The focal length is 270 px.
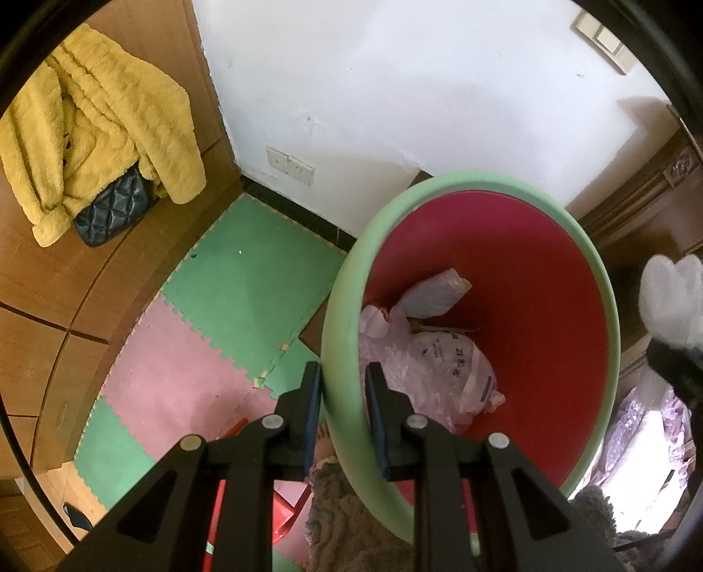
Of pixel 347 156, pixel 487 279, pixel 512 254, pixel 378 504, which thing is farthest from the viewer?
pixel 347 156

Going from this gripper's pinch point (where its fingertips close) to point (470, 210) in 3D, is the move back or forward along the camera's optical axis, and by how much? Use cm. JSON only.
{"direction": "forward", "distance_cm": 5.1}

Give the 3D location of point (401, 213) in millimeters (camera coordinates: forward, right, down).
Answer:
(140, 33, -47)

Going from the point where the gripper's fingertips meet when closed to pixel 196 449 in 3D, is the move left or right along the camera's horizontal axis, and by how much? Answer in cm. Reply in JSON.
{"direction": "left", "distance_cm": 4.5}

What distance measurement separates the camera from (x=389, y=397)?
9.4cm

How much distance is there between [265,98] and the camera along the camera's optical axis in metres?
0.52

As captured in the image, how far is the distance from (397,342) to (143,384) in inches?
39.97

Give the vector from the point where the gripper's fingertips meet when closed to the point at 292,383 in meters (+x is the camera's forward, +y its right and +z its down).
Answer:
(0.723, -0.158, 0.244)

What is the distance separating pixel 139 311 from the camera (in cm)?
83.8

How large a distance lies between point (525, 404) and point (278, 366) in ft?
2.52

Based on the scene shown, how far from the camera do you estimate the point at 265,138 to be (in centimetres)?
66.5

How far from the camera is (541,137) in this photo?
0.26m

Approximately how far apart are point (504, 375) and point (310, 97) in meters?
0.61

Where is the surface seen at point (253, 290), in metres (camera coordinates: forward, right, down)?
(0.933, -0.312, -0.032)

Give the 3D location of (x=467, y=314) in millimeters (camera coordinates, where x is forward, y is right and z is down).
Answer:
(302, 154, 19)

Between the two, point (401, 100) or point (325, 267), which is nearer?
point (401, 100)

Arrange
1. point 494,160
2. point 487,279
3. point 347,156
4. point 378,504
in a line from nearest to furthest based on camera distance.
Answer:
point 378,504, point 487,279, point 494,160, point 347,156

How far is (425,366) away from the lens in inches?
10.22

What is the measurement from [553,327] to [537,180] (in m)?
0.28

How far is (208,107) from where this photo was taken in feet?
1.87

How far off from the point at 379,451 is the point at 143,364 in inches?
43.06

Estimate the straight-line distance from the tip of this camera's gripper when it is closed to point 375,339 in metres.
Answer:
0.13

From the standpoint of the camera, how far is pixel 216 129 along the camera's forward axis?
66.2 cm

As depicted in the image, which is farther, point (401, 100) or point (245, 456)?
point (401, 100)

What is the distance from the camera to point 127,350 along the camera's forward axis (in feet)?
2.71

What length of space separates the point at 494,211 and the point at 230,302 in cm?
90.4

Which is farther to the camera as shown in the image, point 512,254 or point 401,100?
point 401,100
